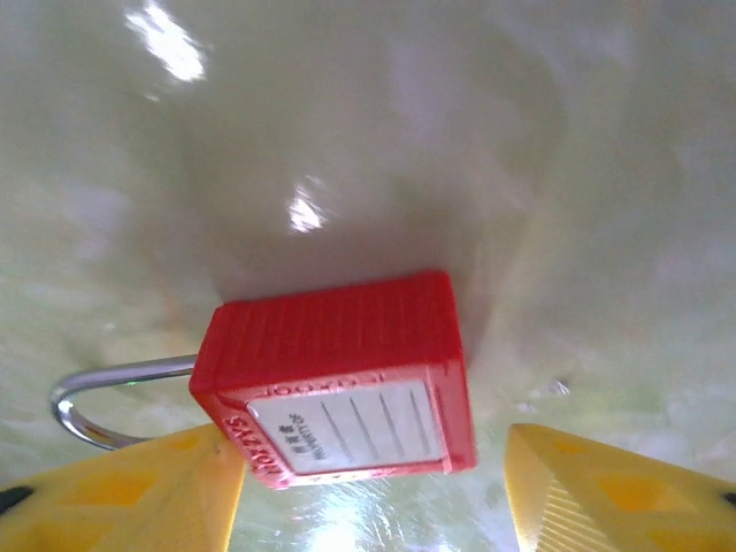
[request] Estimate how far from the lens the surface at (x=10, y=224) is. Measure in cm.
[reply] 7.6 centimeters.
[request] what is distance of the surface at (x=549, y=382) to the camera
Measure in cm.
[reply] 10.4 centimeters.
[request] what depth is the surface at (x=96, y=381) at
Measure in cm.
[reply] 10.4 centimeters.
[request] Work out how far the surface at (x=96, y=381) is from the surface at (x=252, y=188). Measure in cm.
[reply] 6.7 centimeters.
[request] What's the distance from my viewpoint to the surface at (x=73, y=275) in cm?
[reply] 8.3 centimeters.
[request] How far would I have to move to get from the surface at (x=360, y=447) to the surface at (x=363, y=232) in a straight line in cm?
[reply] 4.1 centimeters.
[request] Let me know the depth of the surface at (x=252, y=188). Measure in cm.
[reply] 7.1 centimeters.
